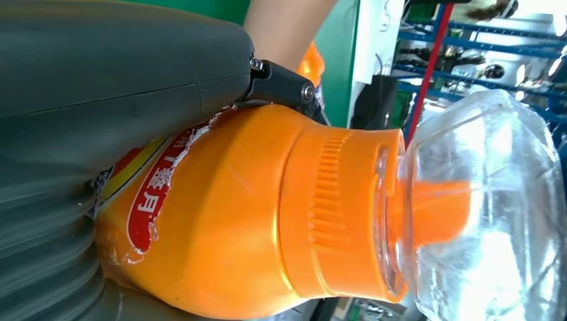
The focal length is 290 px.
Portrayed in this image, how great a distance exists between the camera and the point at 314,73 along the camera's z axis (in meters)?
0.510
